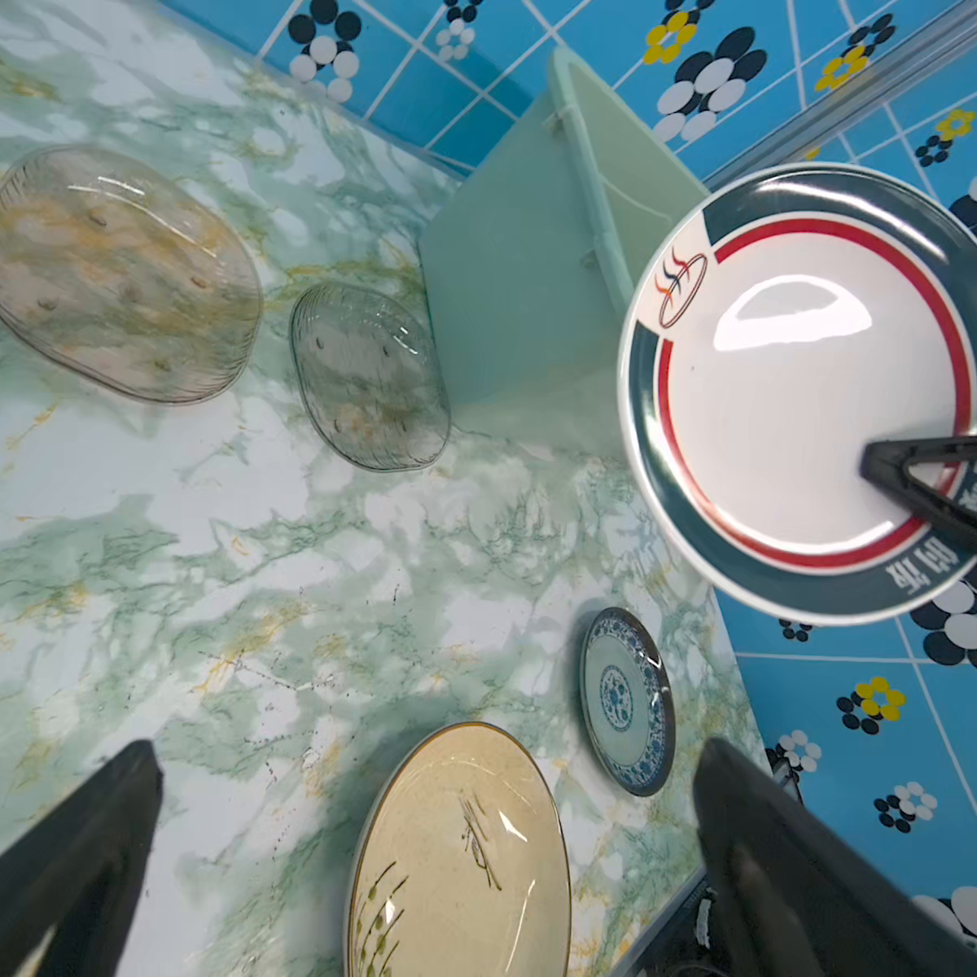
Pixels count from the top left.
How much space is there between your fingertips and the cream plate at (458, 900)? Give it in cm. A rough figure will do.
roughly 33 cm
Am I supposed to move up or down in my camera frame to point at the mint-green plastic bin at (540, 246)?
up
The mint-green plastic bin — depth? Give it in cm. A rough figure will do.
roughly 41 cm
Where's the mint-green plastic bin relative to the claw, left or right?
right
